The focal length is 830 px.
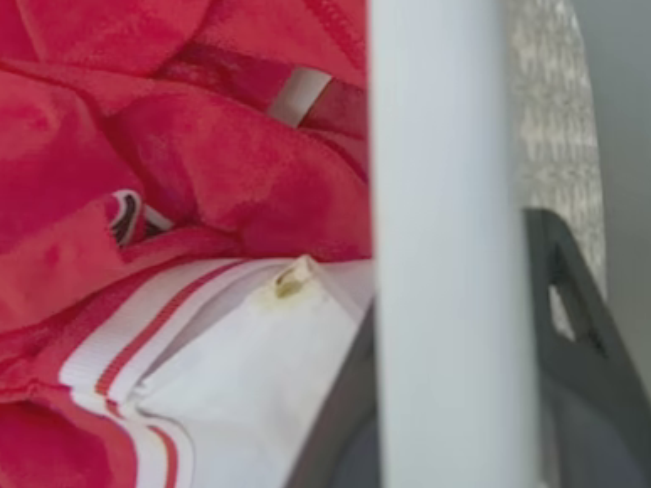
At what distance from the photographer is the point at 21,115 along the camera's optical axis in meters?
0.17

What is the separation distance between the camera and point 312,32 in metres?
0.18

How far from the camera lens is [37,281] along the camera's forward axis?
0.17 meters

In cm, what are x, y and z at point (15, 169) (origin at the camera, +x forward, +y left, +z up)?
(16.6, 5.8, 1.5)

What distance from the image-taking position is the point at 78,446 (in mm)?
186

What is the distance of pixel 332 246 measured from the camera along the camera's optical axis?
0.618ft

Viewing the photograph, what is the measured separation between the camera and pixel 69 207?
0.17 m

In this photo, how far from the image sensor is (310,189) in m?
0.18

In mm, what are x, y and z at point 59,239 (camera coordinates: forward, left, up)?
(169, 50, 1)

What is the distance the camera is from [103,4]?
179 millimetres
